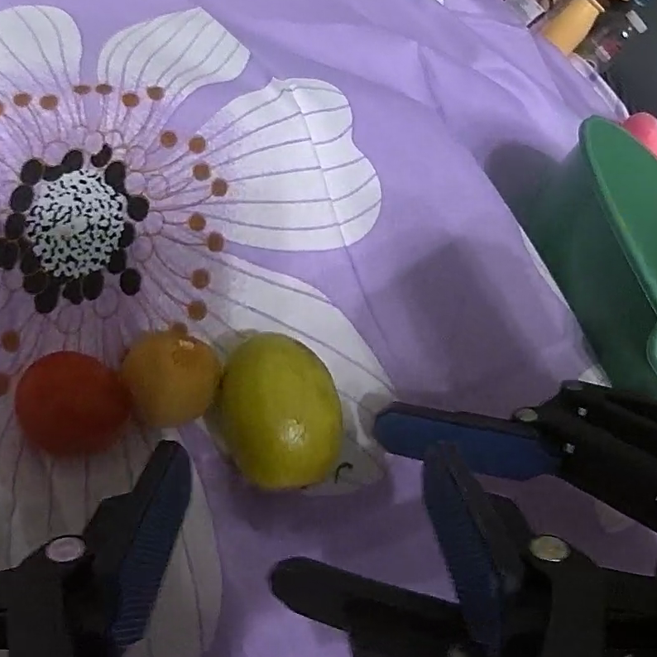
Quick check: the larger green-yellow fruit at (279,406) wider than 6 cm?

no

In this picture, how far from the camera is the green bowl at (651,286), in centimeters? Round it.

17 cm

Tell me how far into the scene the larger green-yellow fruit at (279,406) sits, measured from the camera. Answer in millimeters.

128 mm

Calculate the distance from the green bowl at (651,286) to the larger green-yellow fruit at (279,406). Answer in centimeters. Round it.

16 cm

